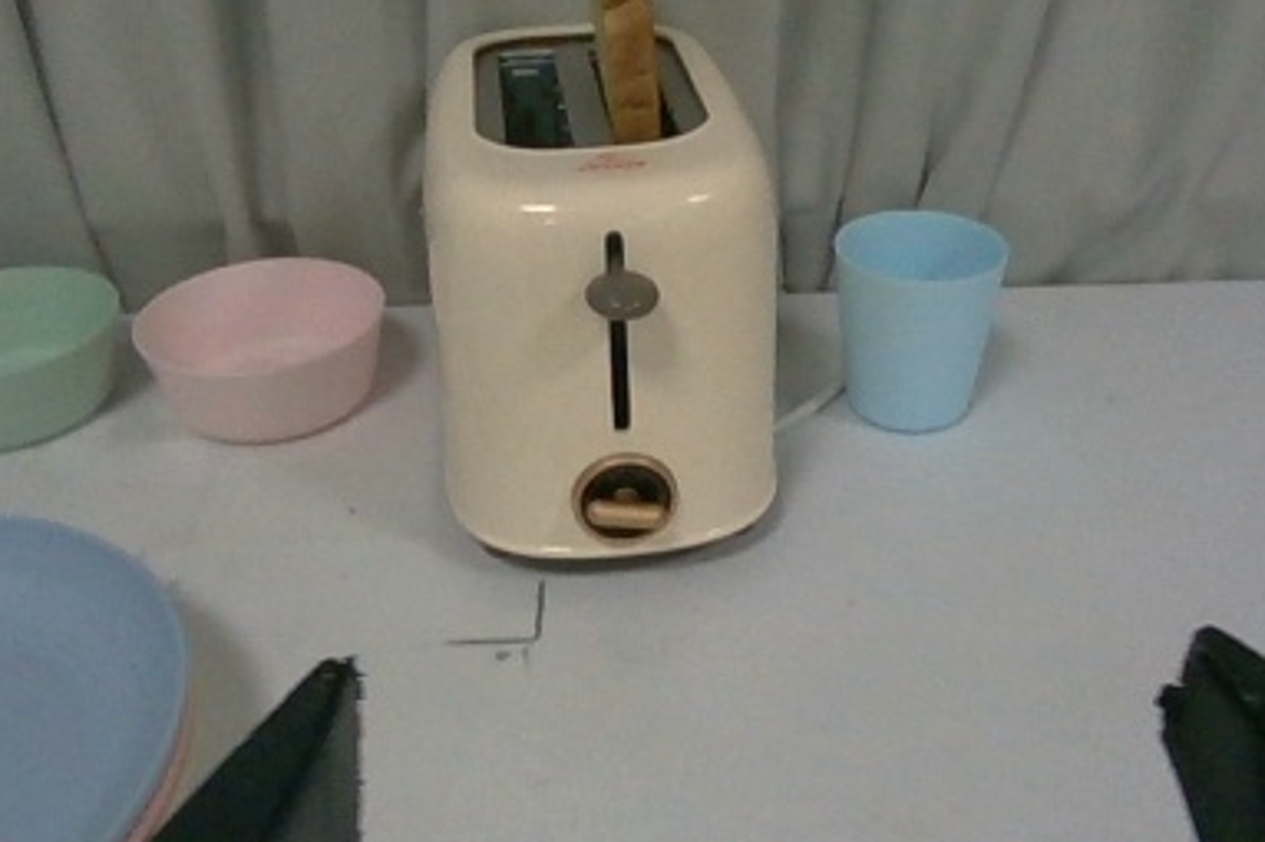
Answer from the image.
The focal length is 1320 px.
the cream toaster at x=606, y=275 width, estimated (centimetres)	12.4
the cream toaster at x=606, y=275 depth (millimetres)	445
